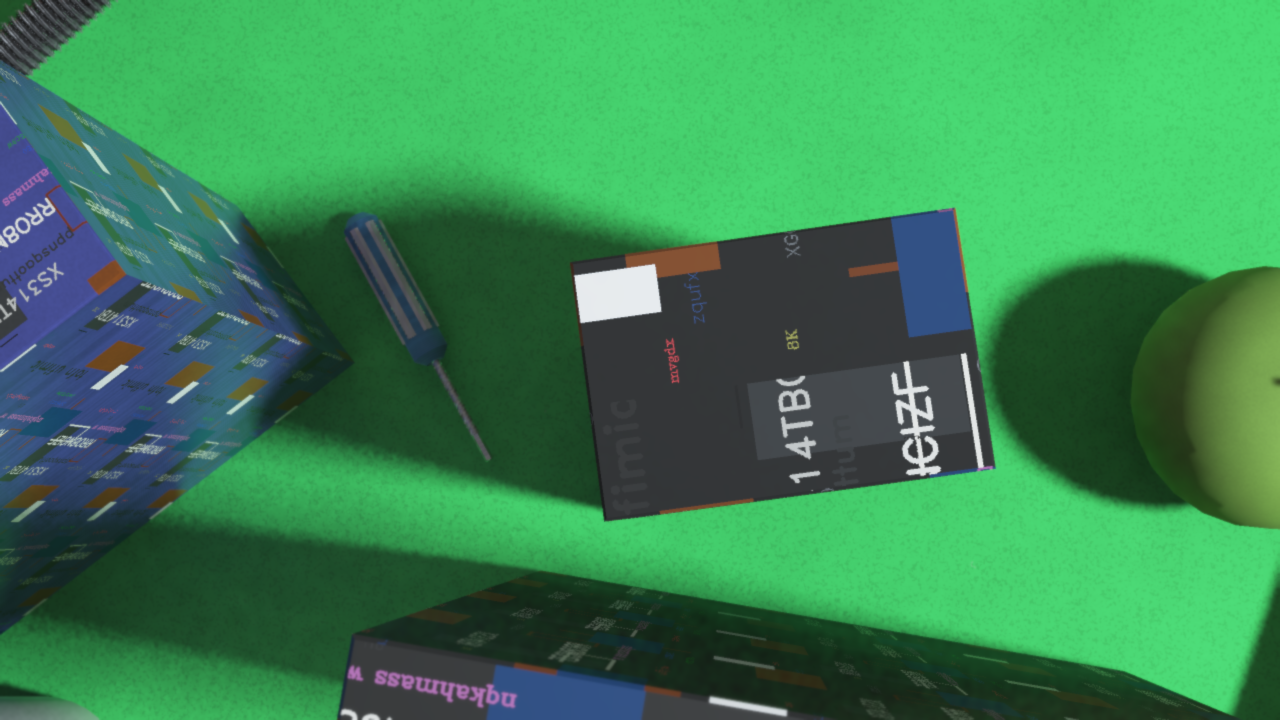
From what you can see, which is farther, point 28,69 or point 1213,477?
point 28,69

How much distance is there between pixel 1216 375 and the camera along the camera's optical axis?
0.484m

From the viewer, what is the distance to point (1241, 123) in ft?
1.834

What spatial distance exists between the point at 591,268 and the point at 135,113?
253mm

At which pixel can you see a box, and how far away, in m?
(781,365), 0.397 m

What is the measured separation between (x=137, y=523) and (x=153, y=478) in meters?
0.046

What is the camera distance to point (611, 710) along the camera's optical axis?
27.3cm

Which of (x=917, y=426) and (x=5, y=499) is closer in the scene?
(x=917, y=426)

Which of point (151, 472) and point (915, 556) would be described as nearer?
point (151, 472)

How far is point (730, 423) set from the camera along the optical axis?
396 millimetres

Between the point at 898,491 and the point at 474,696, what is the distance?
30.2cm

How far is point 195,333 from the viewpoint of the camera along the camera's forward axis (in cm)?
41.9

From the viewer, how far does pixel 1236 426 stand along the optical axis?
0.481 m

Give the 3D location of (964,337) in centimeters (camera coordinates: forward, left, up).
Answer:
(39.5, -7.8, 0.5)

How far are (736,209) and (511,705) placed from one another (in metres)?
0.316

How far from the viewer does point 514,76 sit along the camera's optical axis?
574mm

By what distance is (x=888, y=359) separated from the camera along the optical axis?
39.5 cm

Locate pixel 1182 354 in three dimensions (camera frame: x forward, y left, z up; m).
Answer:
(0.493, -0.164, 0.002)
